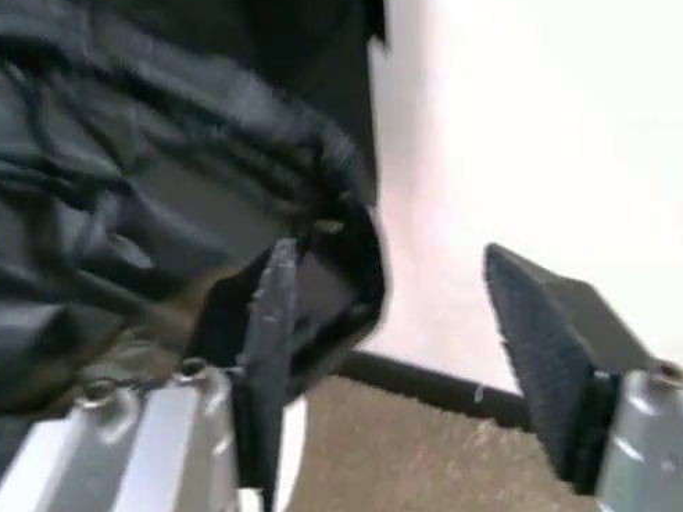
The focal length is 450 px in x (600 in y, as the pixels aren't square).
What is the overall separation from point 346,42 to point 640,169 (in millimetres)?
239

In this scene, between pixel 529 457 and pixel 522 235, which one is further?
pixel 529 457

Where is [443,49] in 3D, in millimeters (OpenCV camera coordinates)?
(80, -121, 356)

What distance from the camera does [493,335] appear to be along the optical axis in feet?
1.698

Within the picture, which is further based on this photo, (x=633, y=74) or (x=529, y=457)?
(x=529, y=457)

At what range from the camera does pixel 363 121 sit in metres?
0.361

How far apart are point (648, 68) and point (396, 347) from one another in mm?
367

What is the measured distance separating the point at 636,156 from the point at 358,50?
0.220 metres

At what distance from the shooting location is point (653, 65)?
311 millimetres

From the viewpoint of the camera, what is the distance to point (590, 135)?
351 mm

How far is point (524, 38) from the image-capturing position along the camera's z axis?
13.02 inches

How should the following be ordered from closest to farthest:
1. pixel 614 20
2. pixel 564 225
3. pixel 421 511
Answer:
pixel 614 20 → pixel 564 225 → pixel 421 511

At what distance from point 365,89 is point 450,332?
277mm

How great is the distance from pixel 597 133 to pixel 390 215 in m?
0.194

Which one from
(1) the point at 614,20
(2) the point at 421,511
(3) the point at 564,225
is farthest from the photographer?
(2) the point at 421,511

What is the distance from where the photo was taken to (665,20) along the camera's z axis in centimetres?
29.4

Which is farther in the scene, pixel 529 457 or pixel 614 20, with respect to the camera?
pixel 529 457

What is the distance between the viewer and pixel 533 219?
412mm

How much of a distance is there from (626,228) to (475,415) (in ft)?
0.936

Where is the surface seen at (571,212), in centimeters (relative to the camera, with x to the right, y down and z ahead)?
(19.9, -2.8, 39.3)

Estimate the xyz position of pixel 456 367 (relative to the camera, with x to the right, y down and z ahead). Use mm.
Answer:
(146, 105, 574)

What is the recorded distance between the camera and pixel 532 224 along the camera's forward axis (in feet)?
1.362

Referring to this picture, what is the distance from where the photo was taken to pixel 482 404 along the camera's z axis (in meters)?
0.586
